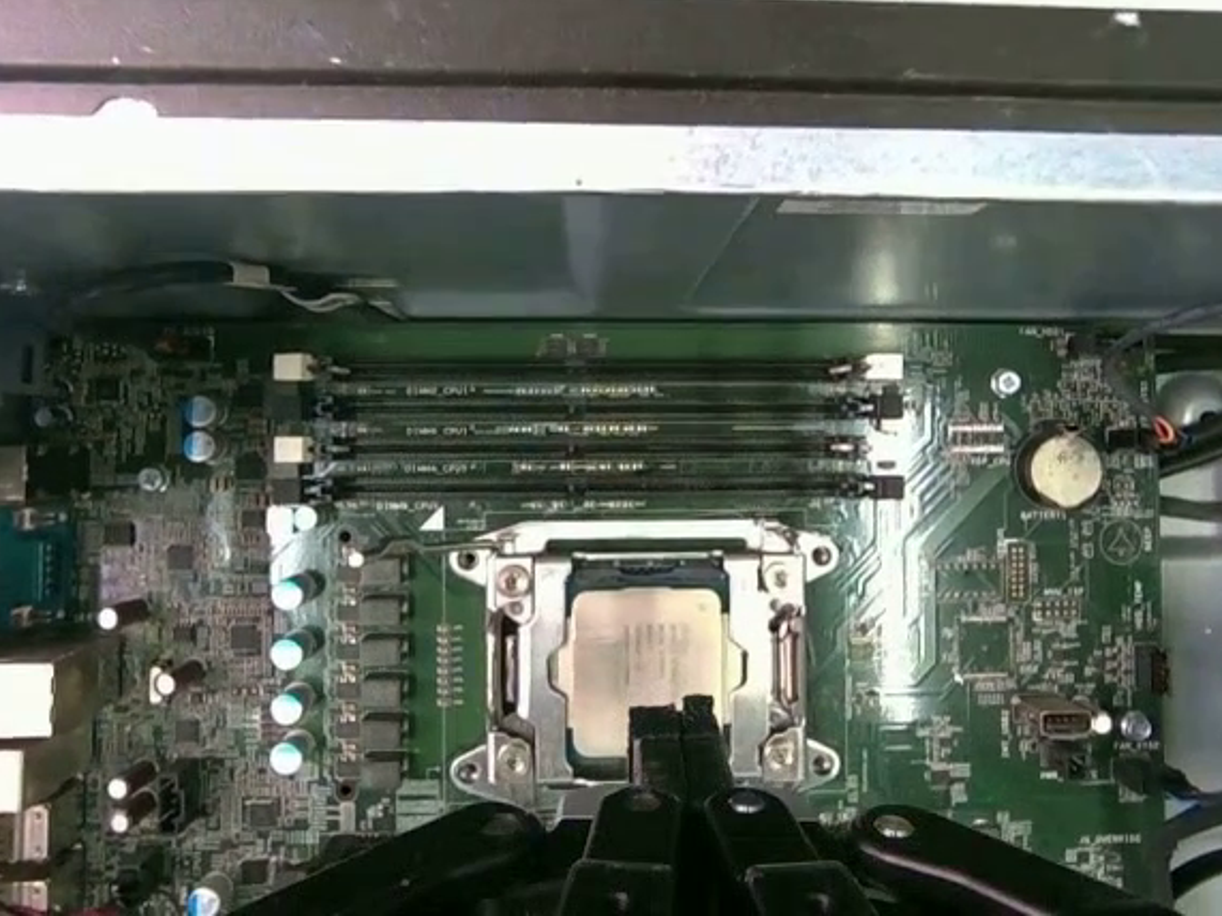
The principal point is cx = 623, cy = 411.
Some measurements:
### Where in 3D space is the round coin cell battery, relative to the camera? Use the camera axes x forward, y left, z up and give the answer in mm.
[227, -117, -14]

